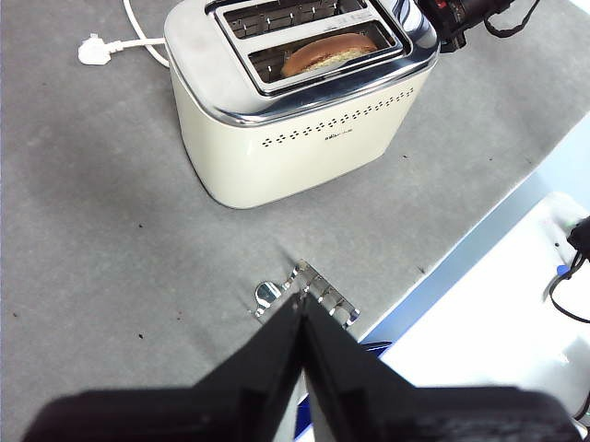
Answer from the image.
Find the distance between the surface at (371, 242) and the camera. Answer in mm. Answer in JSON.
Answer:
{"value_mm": 504}
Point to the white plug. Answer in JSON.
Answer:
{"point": [93, 51]}
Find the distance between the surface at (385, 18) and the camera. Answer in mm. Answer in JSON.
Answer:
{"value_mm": 408}
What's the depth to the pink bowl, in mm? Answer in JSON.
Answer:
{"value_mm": null}
